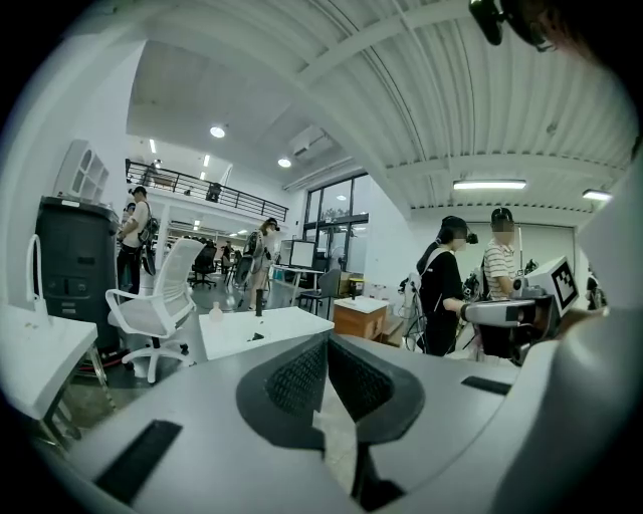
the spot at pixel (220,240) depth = 5.33 meters
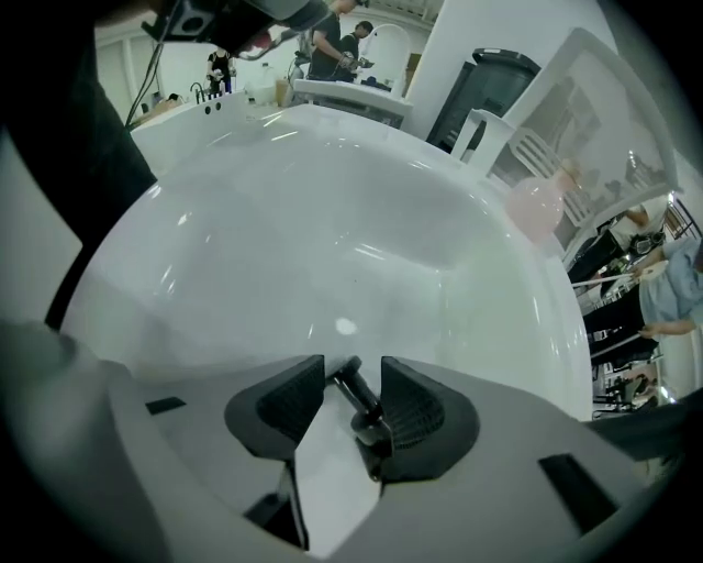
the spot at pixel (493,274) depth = 0.16 meters
